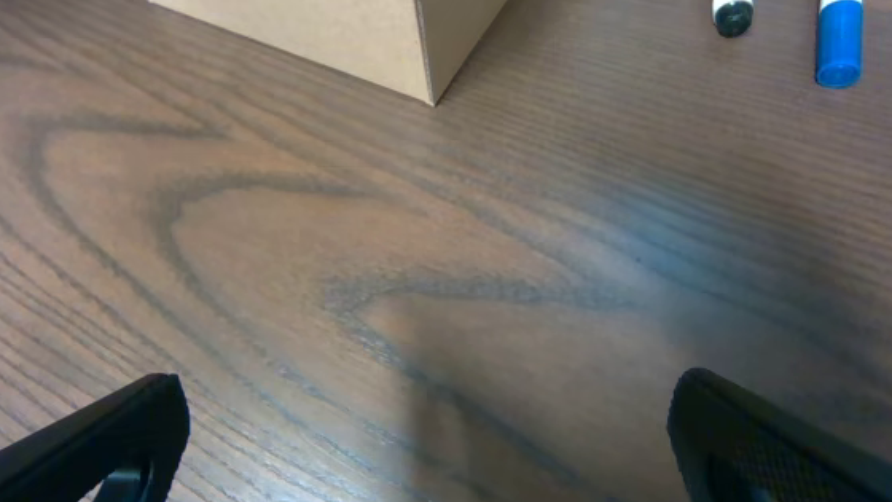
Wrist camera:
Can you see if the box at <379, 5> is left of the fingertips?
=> Yes.
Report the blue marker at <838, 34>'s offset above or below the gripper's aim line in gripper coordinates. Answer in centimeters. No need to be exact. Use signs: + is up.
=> +5
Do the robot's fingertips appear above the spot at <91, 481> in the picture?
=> Yes.
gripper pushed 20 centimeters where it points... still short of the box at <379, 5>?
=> No.
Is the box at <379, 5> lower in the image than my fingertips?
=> No.
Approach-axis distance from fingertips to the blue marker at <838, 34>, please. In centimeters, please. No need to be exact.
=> 16
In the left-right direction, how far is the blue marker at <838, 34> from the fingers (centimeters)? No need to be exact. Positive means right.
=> +18
